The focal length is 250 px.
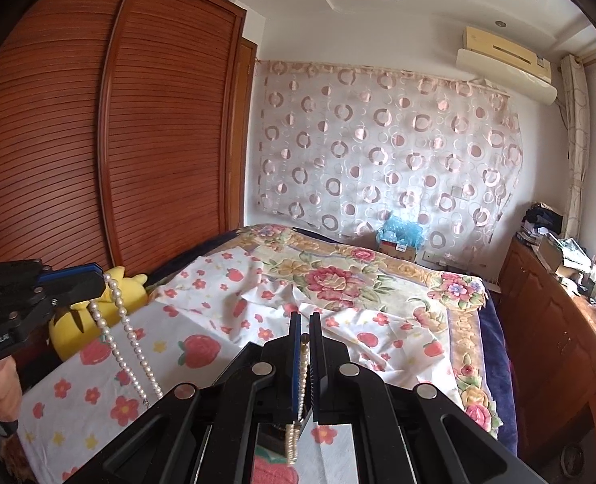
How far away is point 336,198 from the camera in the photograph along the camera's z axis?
2.091m

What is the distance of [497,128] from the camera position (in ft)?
4.243

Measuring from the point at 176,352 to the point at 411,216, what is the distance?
1952 millimetres

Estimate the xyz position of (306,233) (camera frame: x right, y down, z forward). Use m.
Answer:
(0.053, -0.051, 1.564)

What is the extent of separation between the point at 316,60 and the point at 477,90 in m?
1.361

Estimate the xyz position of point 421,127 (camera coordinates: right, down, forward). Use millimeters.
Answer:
(936, -904, 1600)

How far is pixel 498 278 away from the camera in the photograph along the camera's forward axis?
1.622 metres

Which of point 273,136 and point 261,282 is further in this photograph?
point 273,136

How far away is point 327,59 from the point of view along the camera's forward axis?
5.590 ft

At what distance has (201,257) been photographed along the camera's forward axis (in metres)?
1.067

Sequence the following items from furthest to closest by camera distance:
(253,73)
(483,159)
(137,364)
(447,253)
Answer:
(253,73) → (447,253) → (483,159) → (137,364)

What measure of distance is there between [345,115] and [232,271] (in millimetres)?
1540

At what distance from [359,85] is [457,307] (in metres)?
1.745

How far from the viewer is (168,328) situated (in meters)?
0.424

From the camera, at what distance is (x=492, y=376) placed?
0.588 m

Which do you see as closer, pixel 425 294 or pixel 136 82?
pixel 136 82

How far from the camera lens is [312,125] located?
195.4 cm
